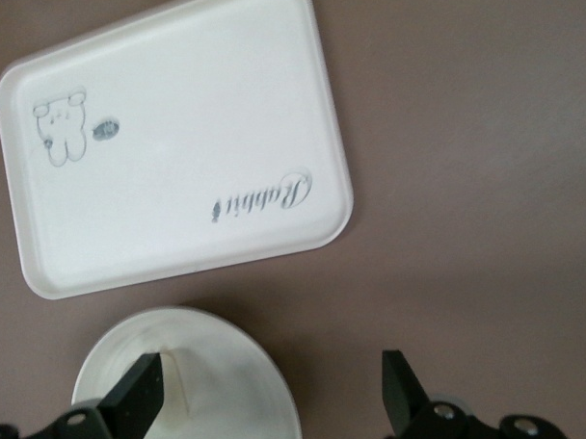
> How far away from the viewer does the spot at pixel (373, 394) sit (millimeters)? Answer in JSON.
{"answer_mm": 275}
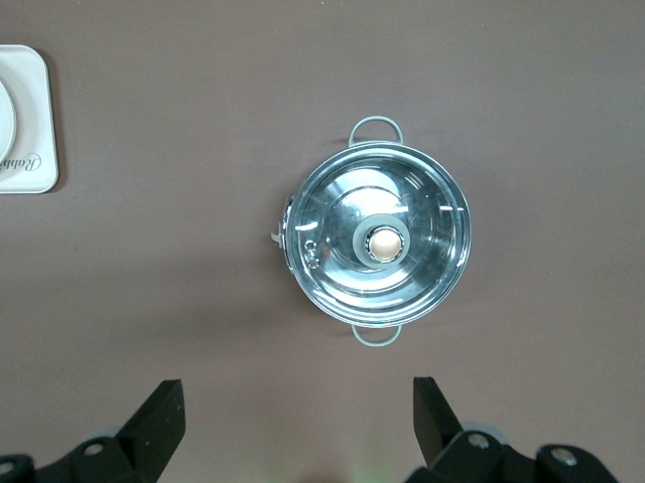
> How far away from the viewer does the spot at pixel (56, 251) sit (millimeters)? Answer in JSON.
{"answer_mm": 631}
